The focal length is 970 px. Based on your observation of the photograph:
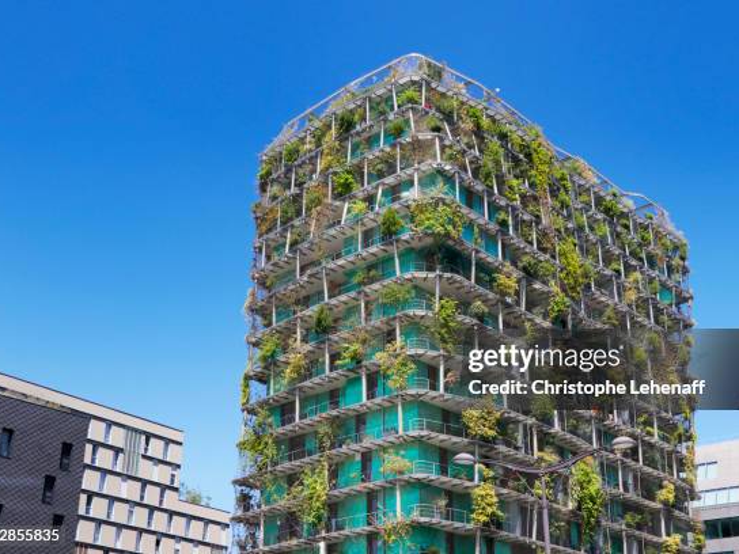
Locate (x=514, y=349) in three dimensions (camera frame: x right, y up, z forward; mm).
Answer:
(9624, -4834, 64296)

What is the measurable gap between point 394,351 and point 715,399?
19.9 meters

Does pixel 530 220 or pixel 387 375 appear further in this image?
pixel 530 220

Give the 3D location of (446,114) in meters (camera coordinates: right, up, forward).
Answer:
(5.42, 11.46, 68.27)

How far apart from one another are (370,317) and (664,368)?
29.6 meters

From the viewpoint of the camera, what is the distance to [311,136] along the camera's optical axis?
74040 mm

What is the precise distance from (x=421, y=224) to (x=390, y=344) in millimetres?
7914

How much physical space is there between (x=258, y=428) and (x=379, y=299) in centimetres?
1334

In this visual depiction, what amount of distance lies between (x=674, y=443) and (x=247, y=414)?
1356 inches

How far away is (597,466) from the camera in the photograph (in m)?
67.6

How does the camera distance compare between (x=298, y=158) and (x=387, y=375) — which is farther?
(x=298, y=158)

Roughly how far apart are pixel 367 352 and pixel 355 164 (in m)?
14.3

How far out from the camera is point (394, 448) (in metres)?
57.5

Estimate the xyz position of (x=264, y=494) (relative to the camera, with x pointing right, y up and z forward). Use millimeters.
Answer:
(-7031, -14560, 64687)

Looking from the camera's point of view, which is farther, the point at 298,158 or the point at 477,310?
the point at 298,158

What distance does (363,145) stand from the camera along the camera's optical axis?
228 ft

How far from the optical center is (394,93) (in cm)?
6817

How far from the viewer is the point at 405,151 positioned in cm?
6592

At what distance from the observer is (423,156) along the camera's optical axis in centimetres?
6553

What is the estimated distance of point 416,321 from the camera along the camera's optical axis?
196ft

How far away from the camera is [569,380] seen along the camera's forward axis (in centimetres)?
6932
